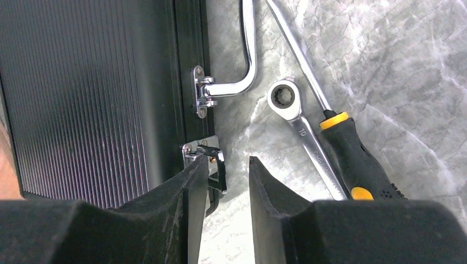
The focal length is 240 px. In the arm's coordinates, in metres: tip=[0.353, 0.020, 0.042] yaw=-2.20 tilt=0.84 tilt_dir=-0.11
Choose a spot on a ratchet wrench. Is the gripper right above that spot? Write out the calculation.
Ratchet wrench: pixel (287, 109)
Going straight down, the gripper lands at: (254, 148)
Offset right in the picture ~ 0.027 m
Offset up in the picture ~ 0.031 m
Picture right, in the arm's axes = (cos(yaw), sin(yaw)) = (cos(-2.20), sin(-2.20)) = (-0.589, -0.808)
Picture up, in the arm's axes = (-sin(yaw), cos(yaw)) = (0.808, -0.589)
Move = offset right * picture right + offset up * picture up = 0.027 * (-0.589, -0.808) + 0.031 * (0.808, -0.589) = (0.009, -0.040) m
New position = tip + move = (0.353, 0.020) + (0.009, -0.040) = (0.362, -0.020) m
Distance to move = sqrt(0.009**2 + (-0.040)**2) = 0.041 m
Lined up (within 0.02 m)? 0.041 >= 0.02, so no
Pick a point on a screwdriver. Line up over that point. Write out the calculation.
Screwdriver: pixel (365, 180)
Going straight down, the gripper lands at: (254, 148)
Offset right in the picture ~ 0.075 m
Offset up in the picture ~ -0.005 m
Picture right, in the arm's axes = (cos(yaw), sin(yaw)) = (cos(-2.20), sin(-2.20)) = (-0.589, -0.808)
Picture up, in the arm's axes = (-sin(yaw), cos(yaw)) = (0.808, -0.589)
Move = offset right * picture right + offset up * picture up = 0.075 * (-0.589, -0.808) + (-0.005) * (0.808, -0.589) = (-0.048, -0.058) m
New position = tip + move = (0.353, 0.020) + (-0.048, -0.058) = (0.305, -0.038) m
Distance to move = sqrt((-0.048)**2 + (-0.058)**2) = 0.075 m
Lined up before the move (within 0.02 m)? 0.075 >= 0.02, so no
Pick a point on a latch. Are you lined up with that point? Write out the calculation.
Latch: pixel (210, 90)
Going straight down, the gripper lands at: (254, 148)
Offset right in the picture ~ -0.019 m
Offset up in the picture ~ 0.043 m
Picture right, in the arm's axes = (cos(yaw), sin(yaw)) = (cos(-2.20), sin(-2.20)) = (-0.589, -0.808)
Picture up, in the arm's axes = (-sin(yaw), cos(yaw)) = (0.808, -0.589)
Move = offset right * picture right + offset up * picture up = -0.019 * (-0.589, -0.808) + 0.043 * (0.808, -0.589) = (0.046, -0.010) m
New position = tip + move = (0.353, 0.020) + (0.046, -0.010) = (0.399, 0.010) m
Distance to move = sqrt(0.046**2 + (-0.010)**2) = 0.047 m
Lined up (within 0.02 m)? 0.047 >= 0.02, so no
